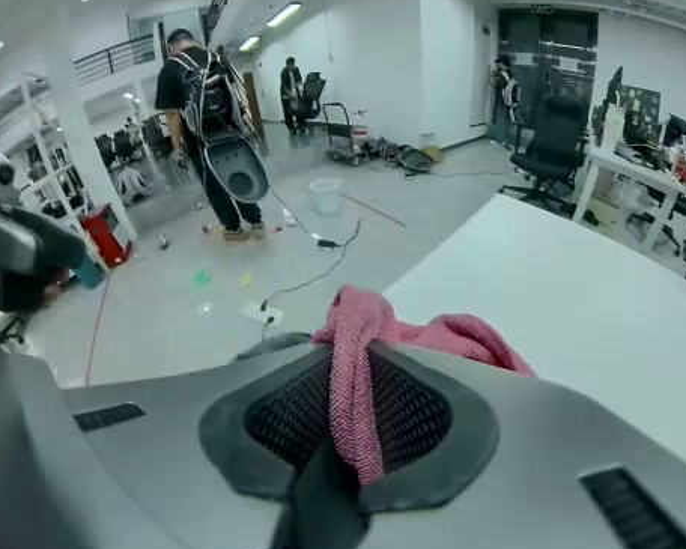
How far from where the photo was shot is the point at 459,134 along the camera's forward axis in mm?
3032

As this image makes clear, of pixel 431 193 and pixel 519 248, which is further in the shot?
pixel 431 193

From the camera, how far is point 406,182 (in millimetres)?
2316

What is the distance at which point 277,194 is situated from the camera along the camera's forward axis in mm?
2427

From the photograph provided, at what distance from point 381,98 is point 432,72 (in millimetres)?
817

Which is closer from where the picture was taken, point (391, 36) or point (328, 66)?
point (391, 36)

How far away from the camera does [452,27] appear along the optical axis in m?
1.782

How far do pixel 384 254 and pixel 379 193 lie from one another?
3.114 feet

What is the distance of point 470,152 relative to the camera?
293.9 cm

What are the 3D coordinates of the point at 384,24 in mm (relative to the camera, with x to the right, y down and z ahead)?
(522, -3220, 1860)

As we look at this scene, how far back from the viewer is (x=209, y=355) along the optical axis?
1.113 meters

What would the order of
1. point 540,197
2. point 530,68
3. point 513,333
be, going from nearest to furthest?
point 513,333, point 540,197, point 530,68

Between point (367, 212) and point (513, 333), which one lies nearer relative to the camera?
point (513, 333)

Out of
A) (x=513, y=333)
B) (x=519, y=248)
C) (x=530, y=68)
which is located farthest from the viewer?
(x=530, y=68)

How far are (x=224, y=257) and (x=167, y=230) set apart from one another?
3.596 feet

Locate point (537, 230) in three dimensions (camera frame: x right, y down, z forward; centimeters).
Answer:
(36.4, -6.7, 34.0)

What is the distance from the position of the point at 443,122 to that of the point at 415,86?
0.764 meters

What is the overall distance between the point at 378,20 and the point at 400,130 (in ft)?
5.332

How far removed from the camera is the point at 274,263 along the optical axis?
159.3cm

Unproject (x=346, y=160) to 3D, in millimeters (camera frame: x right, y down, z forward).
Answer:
(43, -1579, 2894)

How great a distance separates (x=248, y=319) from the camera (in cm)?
127.0

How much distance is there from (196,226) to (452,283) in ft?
8.194

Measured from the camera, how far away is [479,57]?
2374mm
